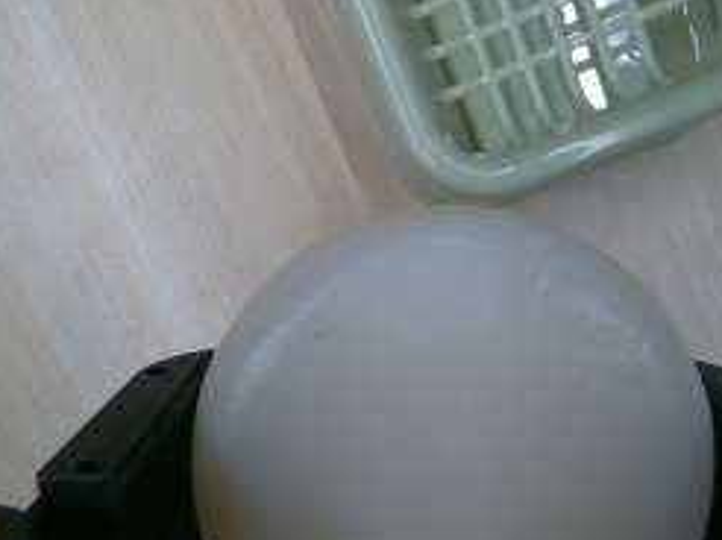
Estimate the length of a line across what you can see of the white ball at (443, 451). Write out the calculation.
Actual span ≈ 6.2 cm
Edges: (195, 451), (711, 451)
Span in the image = 711 - 195 = 516 px
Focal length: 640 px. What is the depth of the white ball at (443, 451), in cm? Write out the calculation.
Depth = focal length · actual span / span in the image = 640 · 6.2 / 516 = 7.7 cm
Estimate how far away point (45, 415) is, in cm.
17.5
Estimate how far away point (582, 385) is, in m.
0.07
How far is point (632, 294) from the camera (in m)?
0.07
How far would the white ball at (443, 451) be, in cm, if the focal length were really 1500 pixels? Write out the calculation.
Depth = focal length · actual span / span in the image = 1500 · 6.2 / 516 = 18.0 cm
